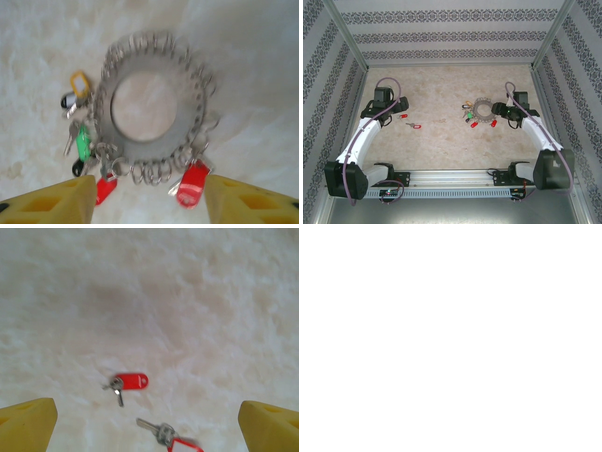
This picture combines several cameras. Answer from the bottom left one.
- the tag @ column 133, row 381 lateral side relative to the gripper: left
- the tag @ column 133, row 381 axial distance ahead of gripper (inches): 5
